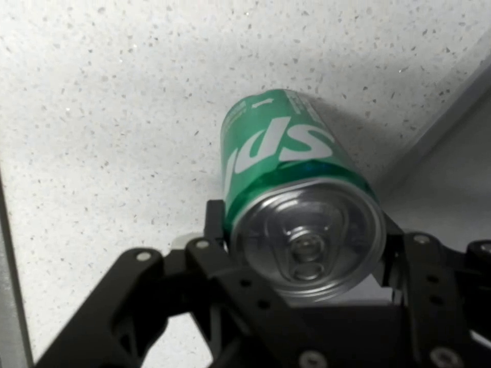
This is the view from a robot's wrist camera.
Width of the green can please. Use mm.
56
